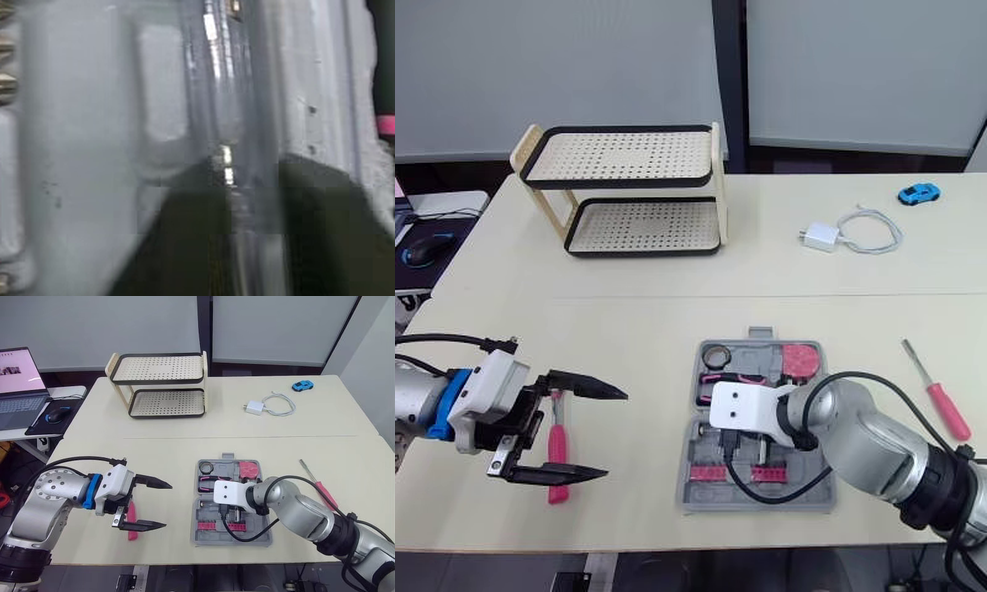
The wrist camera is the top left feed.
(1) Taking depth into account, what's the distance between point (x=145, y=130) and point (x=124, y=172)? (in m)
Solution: approximately 0.010 metres
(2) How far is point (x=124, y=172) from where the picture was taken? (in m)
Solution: approximately 0.118 metres
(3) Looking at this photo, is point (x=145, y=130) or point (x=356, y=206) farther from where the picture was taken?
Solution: point (x=145, y=130)
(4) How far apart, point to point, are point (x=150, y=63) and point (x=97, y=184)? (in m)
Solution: approximately 0.027 metres
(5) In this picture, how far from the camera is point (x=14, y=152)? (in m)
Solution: approximately 0.112 metres
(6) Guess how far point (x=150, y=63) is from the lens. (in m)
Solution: approximately 0.120 metres
